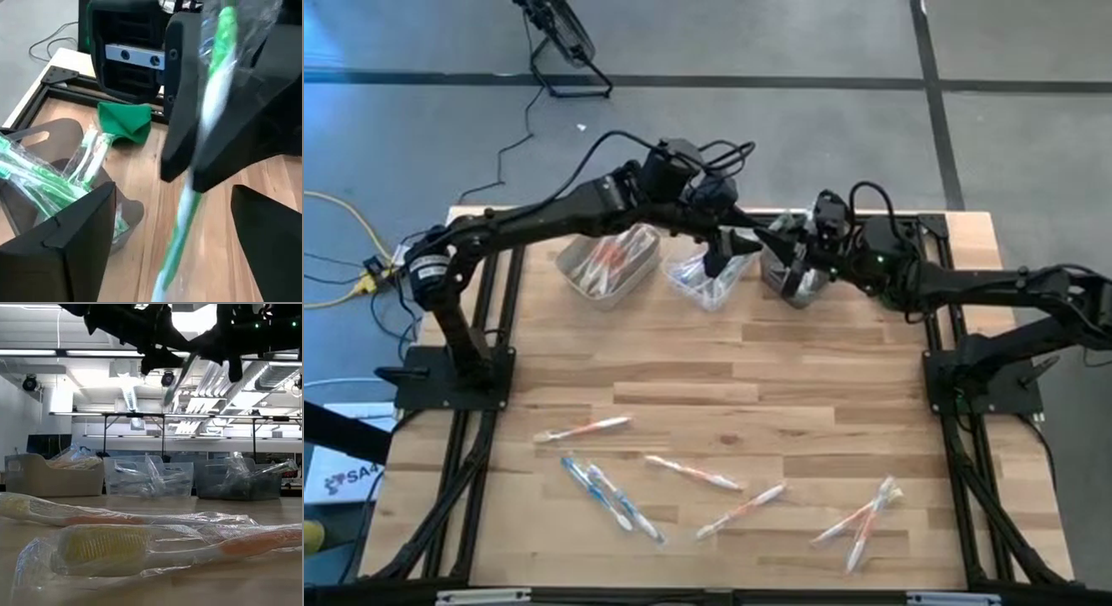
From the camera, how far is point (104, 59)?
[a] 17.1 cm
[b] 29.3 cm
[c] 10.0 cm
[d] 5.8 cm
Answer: [a]
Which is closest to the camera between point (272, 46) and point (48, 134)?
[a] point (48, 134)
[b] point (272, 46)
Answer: [b]
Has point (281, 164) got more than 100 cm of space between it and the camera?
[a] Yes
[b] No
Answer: [b]
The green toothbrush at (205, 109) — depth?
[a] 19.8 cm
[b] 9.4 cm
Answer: [b]
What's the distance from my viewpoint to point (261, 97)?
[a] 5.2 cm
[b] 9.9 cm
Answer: [b]
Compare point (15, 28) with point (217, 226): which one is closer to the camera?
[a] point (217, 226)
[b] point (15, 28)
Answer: [a]
